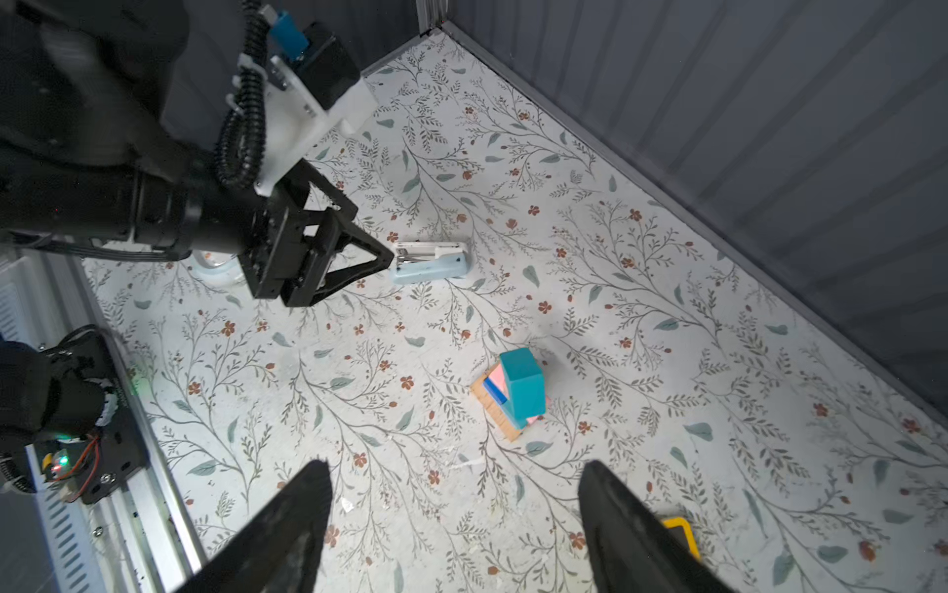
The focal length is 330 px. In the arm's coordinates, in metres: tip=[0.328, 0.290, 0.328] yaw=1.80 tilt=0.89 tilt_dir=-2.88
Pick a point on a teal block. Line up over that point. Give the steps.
Teal block: pixel (518, 363)
Where the gripper would land: (464, 458)
Gap right in the picture ≈ 0.052 m
Gap up in the picture ≈ 0.075 m
Picture right, in the arm's axes = (cos(yaw), sin(yaw)) = (cos(1.80), sin(1.80)) = (-0.227, 0.974)
Picture up, in the arm's axes = (-sin(yaw), cos(yaw)) = (-0.974, -0.227)
Move = gap right × picture right + gap up × picture up = 0.052 × (-0.227, 0.974) + 0.075 × (-0.974, -0.227) = (-0.085, 0.034) m
Target = tip + move = (0.328, 0.290) + (-0.085, 0.034) = (0.243, 0.324) m
Distance to move = √((-0.085)² + 0.034²) = 0.092 m
Lined up before the move (within 0.02 m)? 0.092 ≥ 0.02, so no
